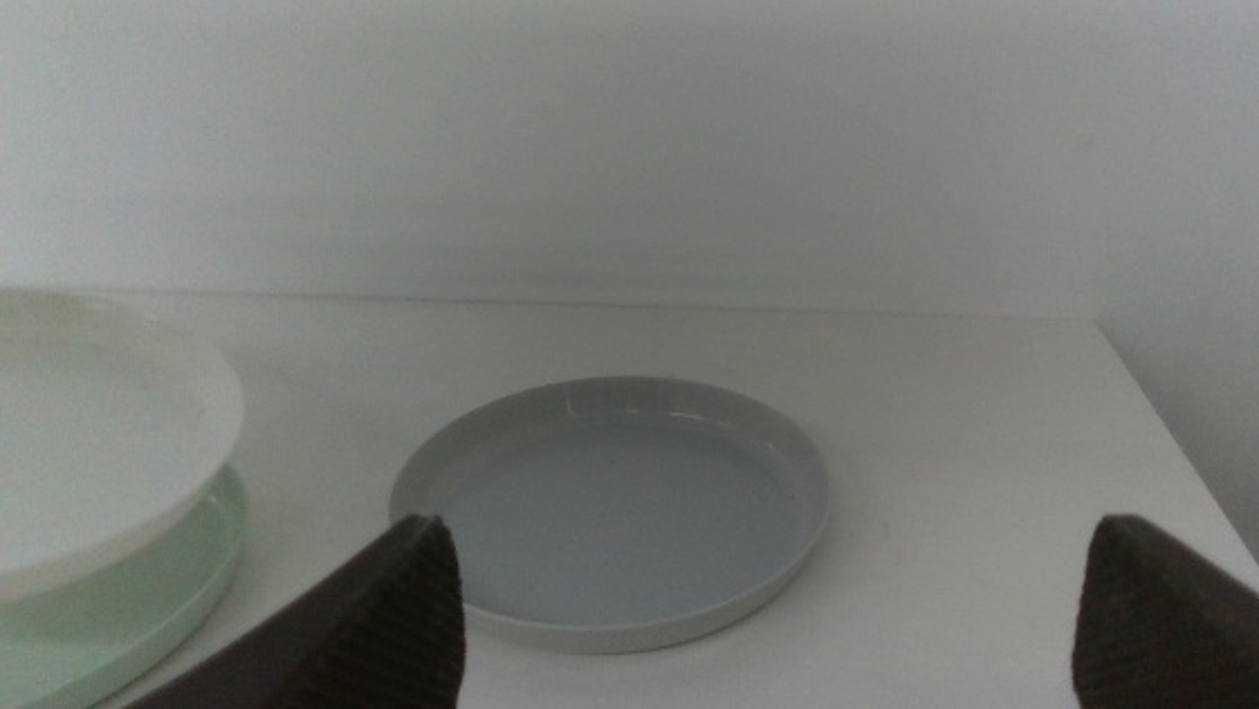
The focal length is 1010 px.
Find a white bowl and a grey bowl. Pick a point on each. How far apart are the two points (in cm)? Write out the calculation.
White bowl: at (102, 458), depth: about 45.6 cm
Grey bowl: at (611, 510), depth: about 44.7 cm
Offset in the image plane: about 22.9 cm
Depth offset = 45.6 - 44.7 = 0.9 cm
Total distance = sqrt(offset in the image plane^2 + depth offset^2) = sqrt(22.9^2 + 0.9^2) = 22.9 cm
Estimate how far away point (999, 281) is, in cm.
63.9
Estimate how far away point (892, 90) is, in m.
0.593
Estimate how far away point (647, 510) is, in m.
0.448
